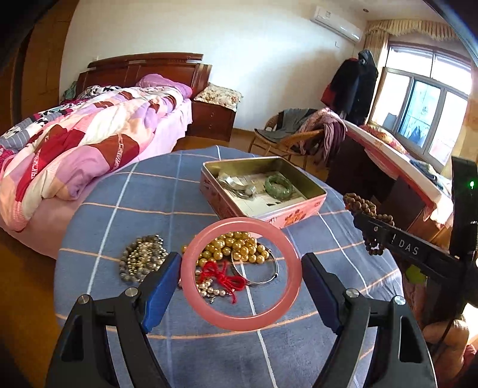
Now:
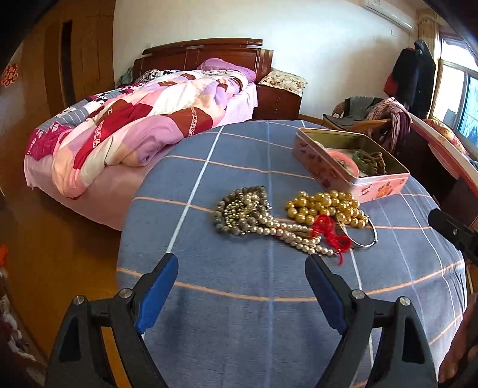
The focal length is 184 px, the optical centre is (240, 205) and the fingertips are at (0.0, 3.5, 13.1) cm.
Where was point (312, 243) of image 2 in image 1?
[202, 286]
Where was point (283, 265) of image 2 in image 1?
[179, 307]
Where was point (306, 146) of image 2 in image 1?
[209, 183]
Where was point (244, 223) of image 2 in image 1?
[139, 274]
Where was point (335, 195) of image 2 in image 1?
[230, 234]
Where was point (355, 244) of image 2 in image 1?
[249, 282]
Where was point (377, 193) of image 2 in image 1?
[285, 222]
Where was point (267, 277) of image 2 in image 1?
[164, 319]
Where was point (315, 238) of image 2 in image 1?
[205, 281]
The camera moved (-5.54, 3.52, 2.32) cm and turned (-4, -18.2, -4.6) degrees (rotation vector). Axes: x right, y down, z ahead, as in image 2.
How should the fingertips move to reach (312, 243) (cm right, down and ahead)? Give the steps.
Same point in image 1: (202, 286)
Lens distortion: too large to triangulate
Estimated depth ≈ 16.3 cm
Right of the camera ≈ 6.8 cm
Down from the camera ≈ 3.6 cm
Offset = (right, down, depth) − fingertips = (6.8, 3.6, 16.3) − (0.0, 3.5, 13.1) = (6.8, 0.1, 3.2) cm
Would the fingertips close on that exact spot? no
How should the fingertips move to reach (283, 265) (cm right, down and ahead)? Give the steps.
Same point in image 1: (179, 307)
Lens distortion: too large to triangulate
Estimated depth ≈ 15.5 cm
Right of the camera ≈ 3.8 cm
Down from the camera ≈ 5.3 cm
Offset = (right, down, depth) − fingertips = (3.8, 5.3, 15.5) − (0.0, 3.5, 13.1) = (3.8, 1.8, 2.4) cm
Would the fingertips close on that exact spot? no
